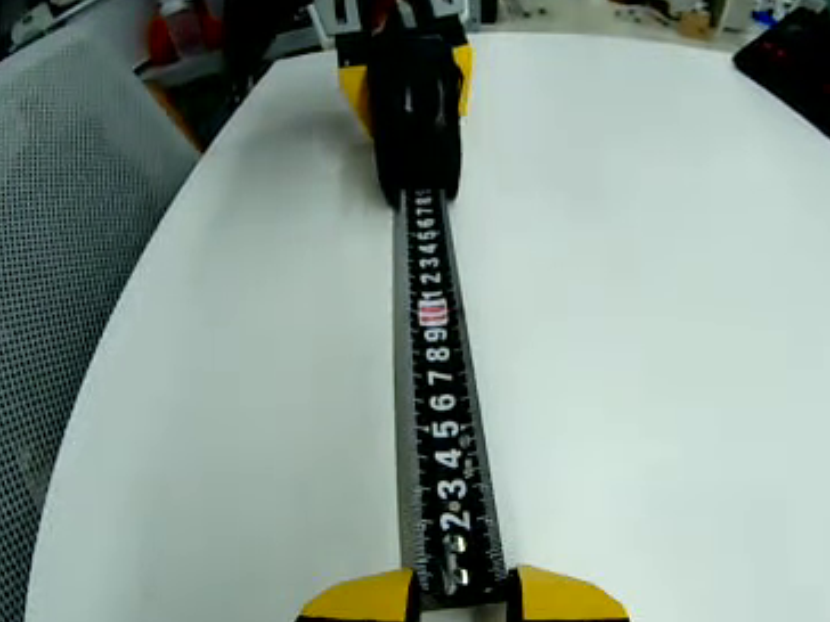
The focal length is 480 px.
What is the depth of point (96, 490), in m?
0.14
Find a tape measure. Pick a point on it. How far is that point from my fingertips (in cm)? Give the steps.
Where the fingertips would meet: pixel (479, 550), depth ≈ 12.5 cm
Tape measure: pixel (450, 516), depth ≈ 12.7 cm
Forward = object depth − fingertip depth = 12.7 − 12.5 = 0.2 cm
Right of the fingertips ≈ -0.8 cm
Down from the fingertips ≈ -1.0 cm
Total distance = √(forward² + right² + down²) = √(0.2² + (-0.8)² + (-1.0)²) = 1.3 cm
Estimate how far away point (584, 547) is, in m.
0.13
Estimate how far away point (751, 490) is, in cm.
14.1
